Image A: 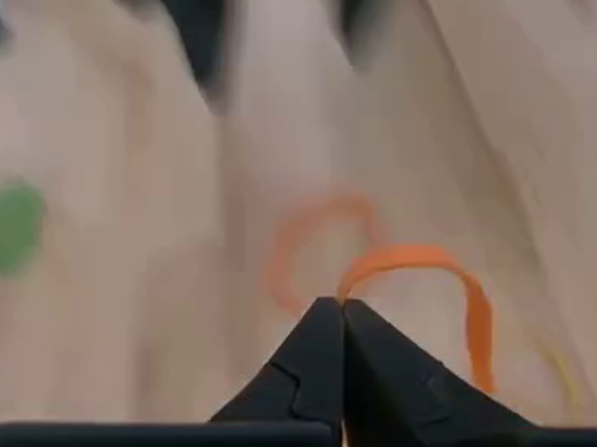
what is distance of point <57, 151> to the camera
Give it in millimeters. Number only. 319
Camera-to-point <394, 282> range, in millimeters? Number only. 225
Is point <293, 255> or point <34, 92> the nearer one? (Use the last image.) point <293, 255>
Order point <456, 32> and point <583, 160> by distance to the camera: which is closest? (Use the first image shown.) point <583, 160>
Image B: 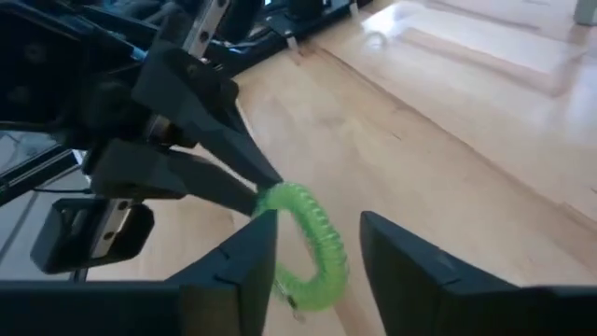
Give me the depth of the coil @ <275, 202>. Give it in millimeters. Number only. 123
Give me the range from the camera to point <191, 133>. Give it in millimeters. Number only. 135
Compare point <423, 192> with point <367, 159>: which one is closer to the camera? point <423, 192>
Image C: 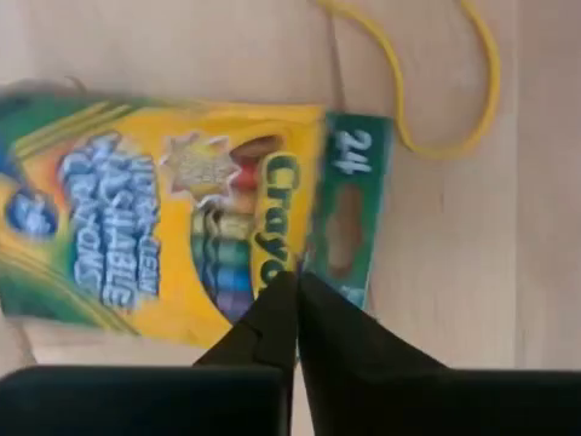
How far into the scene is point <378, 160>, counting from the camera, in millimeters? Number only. 116
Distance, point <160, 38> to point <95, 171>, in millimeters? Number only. 44
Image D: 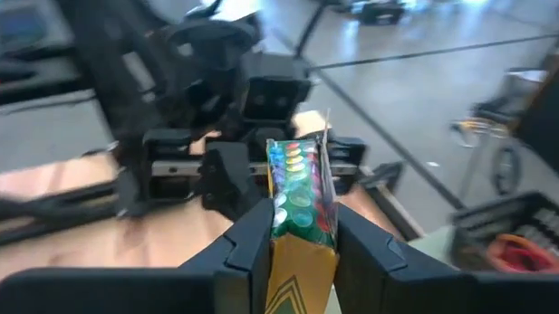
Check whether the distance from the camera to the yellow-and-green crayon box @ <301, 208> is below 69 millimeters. no
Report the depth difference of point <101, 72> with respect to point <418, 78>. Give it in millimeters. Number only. -2553
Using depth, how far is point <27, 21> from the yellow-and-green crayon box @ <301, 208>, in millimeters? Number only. 1145
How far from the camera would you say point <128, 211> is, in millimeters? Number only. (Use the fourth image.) 476
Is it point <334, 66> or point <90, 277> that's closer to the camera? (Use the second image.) point <90, 277>
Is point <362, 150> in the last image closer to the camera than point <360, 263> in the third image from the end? no
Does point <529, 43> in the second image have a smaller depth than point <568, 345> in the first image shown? no
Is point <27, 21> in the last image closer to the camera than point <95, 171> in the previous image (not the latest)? no
